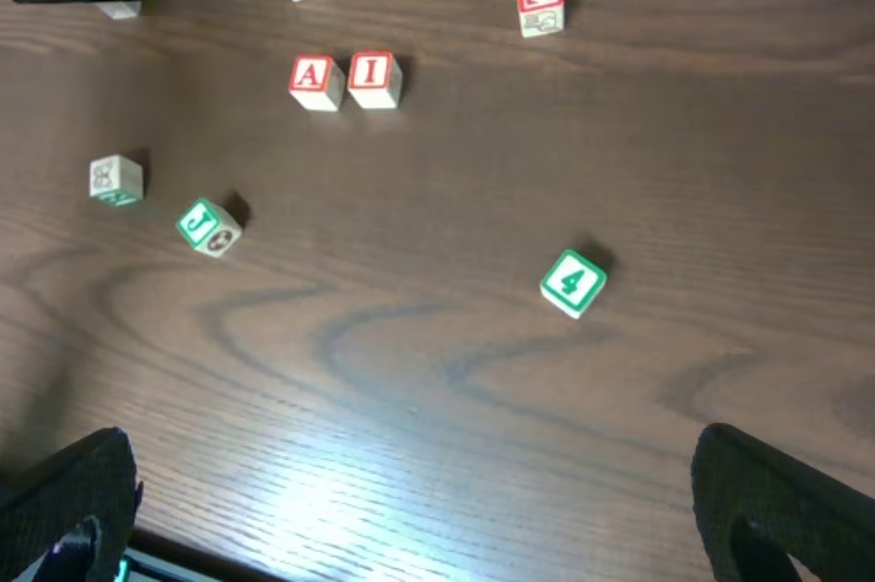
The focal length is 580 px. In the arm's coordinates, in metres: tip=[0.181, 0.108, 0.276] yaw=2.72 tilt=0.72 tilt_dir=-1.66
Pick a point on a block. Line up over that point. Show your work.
Block: pixel (574, 282)
Spot straight below the gripper: (531, 421)
Error right in the picture ≈ 0.031 m
Error up in the picture ≈ 0.083 m
Picture right, in the arm's axes = (cos(yaw), sin(yaw)) = (cos(2.72), sin(2.72)) = (-0.912, 0.409)
Picture up, in the arm's axes = (-sin(yaw), cos(yaw)) = (-0.409, -0.912)
Move = error right · picture right + error up · picture up = 0.031 · (-0.912, 0.409) + 0.083 · (-0.409, -0.912) = (-0.062, -0.063) m
New position = tip + move = (0.181, 0.108) + (-0.062, -0.063) = (0.119, 0.045) m
Length of the move = √((-0.062)² + (-0.063)²) = 0.088 m
Lined up already (within 0.02 m)? 0.088 ≥ 0.02, so no
